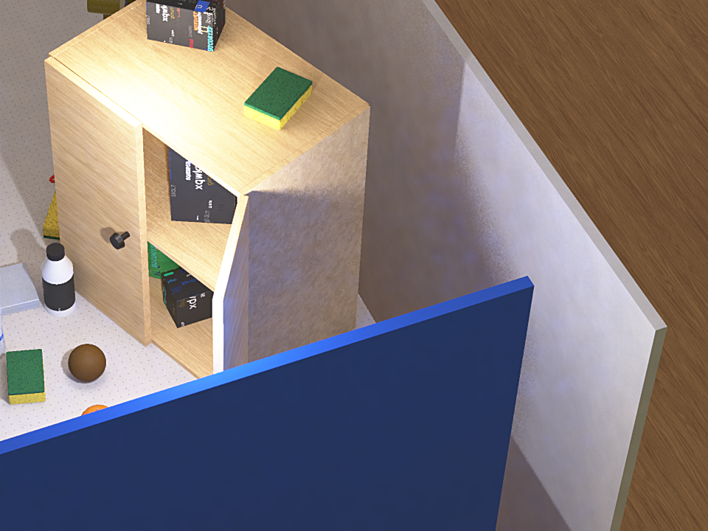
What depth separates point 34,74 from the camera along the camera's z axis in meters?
3.902

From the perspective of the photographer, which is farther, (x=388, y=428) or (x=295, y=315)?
(x=295, y=315)

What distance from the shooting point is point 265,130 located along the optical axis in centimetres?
309.8

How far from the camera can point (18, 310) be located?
11.487 ft

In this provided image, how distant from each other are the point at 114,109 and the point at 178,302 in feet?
1.447

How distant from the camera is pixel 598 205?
4.692 metres

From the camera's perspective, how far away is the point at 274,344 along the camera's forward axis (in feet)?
10.925

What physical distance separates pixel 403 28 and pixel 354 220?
52.0 centimetres

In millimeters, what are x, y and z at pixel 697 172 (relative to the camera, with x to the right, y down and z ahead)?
(785, -213, 4778)

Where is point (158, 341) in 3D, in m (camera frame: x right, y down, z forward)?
(-0.323, 0.125, 3.462)

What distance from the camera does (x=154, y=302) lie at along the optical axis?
3.519 metres

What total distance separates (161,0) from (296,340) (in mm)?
597

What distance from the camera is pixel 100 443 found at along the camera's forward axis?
270.7cm

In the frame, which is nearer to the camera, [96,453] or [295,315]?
[96,453]

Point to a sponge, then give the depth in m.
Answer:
[25, 376], 3.374 m

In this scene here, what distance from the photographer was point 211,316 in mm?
3497

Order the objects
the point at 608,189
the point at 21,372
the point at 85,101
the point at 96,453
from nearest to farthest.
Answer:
the point at 96,453 < the point at 85,101 < the point at 21,372 < the point at 608,189

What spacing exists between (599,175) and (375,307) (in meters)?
0.770
